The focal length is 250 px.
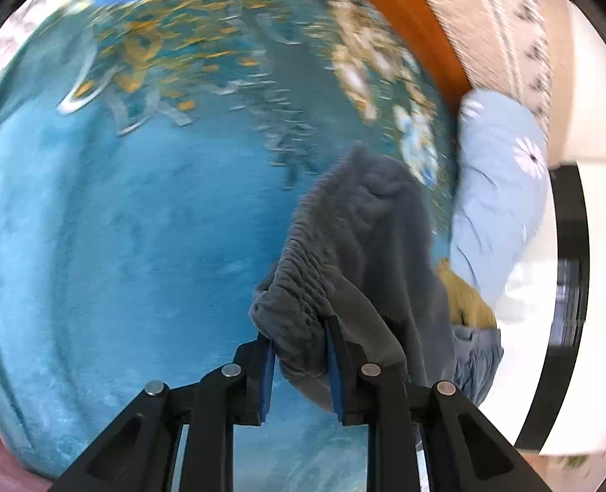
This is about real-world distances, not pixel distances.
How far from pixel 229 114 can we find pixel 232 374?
0.177 meters

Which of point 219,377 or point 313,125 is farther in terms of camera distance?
point 313,125

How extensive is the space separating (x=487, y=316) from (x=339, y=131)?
454 millimetres

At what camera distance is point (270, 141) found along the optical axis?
0.649 feet

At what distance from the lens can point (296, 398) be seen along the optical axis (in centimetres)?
20.8

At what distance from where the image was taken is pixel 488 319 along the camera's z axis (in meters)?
0.399

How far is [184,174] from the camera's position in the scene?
147mm

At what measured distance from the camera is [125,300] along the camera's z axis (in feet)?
0.389

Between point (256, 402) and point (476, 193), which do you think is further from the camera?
point (476, 193)

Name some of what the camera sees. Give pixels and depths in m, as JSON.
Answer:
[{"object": "dark grey garment", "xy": [355, 238], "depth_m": 0.170}, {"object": "mustard cloth", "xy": [466, 299], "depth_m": 0.399}, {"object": "light blue flowered pillow", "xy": [498, 189], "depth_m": 0.507}]

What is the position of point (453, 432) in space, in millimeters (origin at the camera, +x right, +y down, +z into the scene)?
(42, 50, 45)

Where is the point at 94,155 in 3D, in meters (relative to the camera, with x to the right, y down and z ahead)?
(-0.122, -0.056, 0.104)

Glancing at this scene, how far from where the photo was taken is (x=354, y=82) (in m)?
0.301

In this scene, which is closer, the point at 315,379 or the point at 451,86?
the point at 315,379

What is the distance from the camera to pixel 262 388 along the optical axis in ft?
0.240

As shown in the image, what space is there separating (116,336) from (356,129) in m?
0.325

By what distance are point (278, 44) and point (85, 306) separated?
0.937ft

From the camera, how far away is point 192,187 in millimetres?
152
